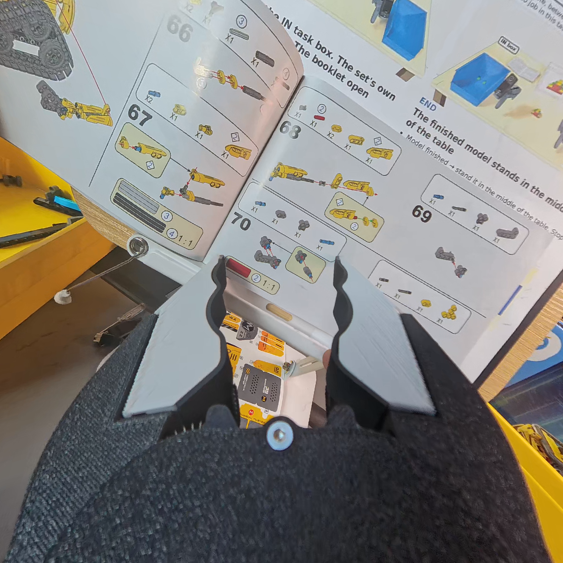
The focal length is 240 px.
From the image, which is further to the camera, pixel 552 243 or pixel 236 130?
pixel 552 243

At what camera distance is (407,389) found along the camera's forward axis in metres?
0.065

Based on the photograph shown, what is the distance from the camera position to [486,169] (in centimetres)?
14.6

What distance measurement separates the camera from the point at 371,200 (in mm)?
146

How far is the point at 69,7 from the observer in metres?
0.117

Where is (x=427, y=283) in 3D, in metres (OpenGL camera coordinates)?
(0.094, -0.001, -0.154)

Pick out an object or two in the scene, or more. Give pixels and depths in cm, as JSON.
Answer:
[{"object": "sticker sheet", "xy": [259, 381], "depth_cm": 28.7}, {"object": "white holder", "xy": [269, 306], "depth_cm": 15.2}, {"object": "open instruction booklet", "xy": [213, 148], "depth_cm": 12.8}]

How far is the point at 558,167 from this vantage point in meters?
0.145

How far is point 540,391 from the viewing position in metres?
0.284

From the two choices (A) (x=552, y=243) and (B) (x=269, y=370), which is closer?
(A) (x=552, y=243)

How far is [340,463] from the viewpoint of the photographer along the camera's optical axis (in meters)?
0.048

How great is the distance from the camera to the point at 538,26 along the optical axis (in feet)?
0.442

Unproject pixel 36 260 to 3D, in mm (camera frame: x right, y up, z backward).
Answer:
(-196, 17, -192)

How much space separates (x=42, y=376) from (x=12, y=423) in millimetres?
37

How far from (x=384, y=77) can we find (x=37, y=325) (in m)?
0.354

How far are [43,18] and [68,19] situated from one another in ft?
0.040

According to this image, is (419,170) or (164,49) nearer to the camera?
(164,49)

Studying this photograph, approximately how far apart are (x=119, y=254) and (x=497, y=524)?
41.2 centimetres
